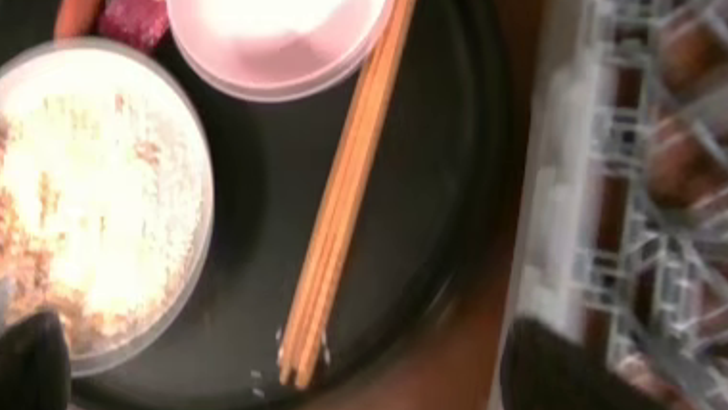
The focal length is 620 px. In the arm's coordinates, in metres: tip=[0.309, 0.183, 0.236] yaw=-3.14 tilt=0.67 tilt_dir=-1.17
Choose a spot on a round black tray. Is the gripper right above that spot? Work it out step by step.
Round black tray: pixel (196, 386)
Spot straight below the gripper: (411, 266)
Offset right in the picture ≈ -0.118 m
Offset up in the picture ≈ -0.068 m
Picture right, in the arm's axes = (cos(yaw), sin(yaw)) = (cos(-3.14), sin(-3.14)) = (-1.000, -0.002)
Picture up, in the arm's axes = (-sin(yaw), cos(yaw)) = (0.002, -1.000)
Move = offset right × picture right + offset up × picture up = -0.118 × (-1.000, -0.002) + (-0.068) × (0.002, -1.000) = (0.118, 0.068) m
Goal = tip + move = (0.309, 0.183) + (0.118, 0.068) = (0.427, 0.251) m
Distance to move = √(0.118² + 0.068²) = 0.136 m
Lined up (within 0.02 m)? 0.136 ≥ 0.02, so no
